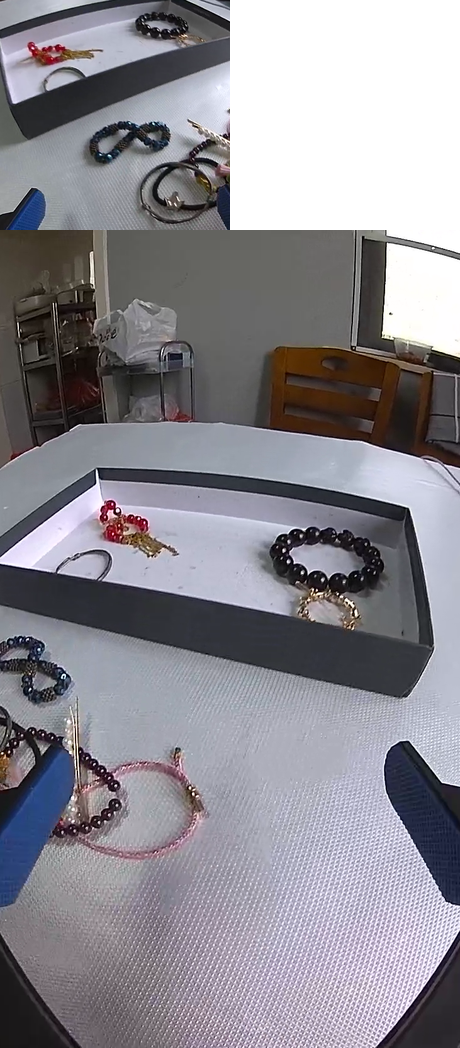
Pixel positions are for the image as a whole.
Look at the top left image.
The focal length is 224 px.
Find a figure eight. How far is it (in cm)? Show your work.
Position in the image: (130, 138)
Edge pixels: (88, 148), (169, 129)
Size in pixels = √((169 - 88)² + (148 - 129)²) = 83 px
Actual size ≈ 6.7 cm
Depth = focal length × actual size / size in pixels = 224 × 6.7 / 83 = 18.1 cm
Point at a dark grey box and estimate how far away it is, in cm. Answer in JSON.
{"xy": [132, 76], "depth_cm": 19.5}
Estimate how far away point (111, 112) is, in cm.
20.1
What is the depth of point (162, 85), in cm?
22.9
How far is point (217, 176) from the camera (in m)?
0.155
